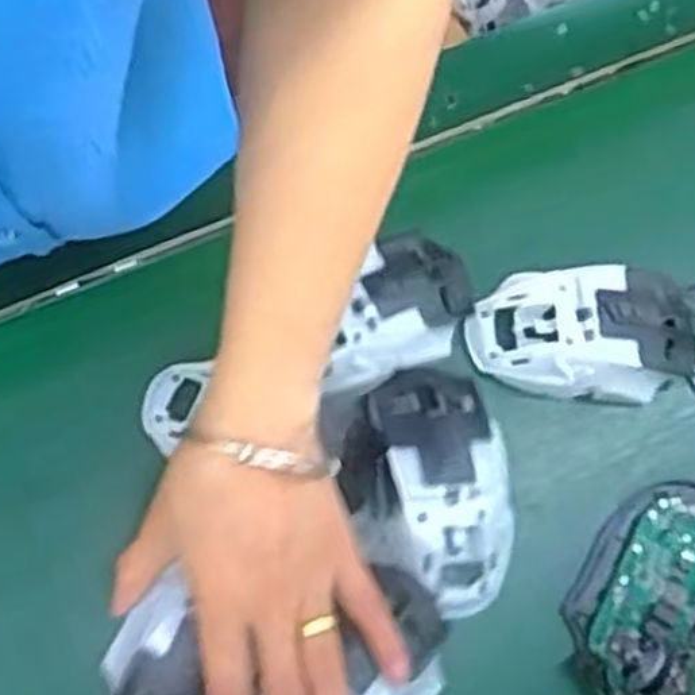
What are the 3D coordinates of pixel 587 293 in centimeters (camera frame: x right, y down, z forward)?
(11.8, -2.8, 54.9)

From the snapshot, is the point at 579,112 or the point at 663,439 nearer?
the point at 663,439

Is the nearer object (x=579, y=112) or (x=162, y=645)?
(x=162, y=645)

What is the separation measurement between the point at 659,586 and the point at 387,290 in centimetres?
19.1

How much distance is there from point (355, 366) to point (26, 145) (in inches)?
9.88

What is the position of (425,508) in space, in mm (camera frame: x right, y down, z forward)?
(34, 75, 501)

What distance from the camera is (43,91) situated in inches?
10.70

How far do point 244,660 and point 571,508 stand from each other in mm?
191

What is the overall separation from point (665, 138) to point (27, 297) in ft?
1.261

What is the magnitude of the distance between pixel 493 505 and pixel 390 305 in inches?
4.19

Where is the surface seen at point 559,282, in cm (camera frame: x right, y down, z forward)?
(10.5, -3.4, 55.4)

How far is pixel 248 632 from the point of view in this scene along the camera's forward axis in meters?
0.444

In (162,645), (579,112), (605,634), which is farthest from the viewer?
(579,112)

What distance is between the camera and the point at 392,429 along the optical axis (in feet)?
1.679

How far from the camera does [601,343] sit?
0.543m

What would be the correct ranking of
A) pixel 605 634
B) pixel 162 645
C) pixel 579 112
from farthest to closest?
pixel 579 112, pixel 605 634, pixel 162 645

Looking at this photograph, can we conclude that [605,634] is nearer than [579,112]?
Yes

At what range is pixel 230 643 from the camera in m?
0.445

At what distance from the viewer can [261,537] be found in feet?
1.442

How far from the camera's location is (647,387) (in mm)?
563

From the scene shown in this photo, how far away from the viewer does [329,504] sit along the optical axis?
0.463m

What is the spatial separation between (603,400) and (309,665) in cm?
22.0

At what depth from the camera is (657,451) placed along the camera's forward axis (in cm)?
56.2
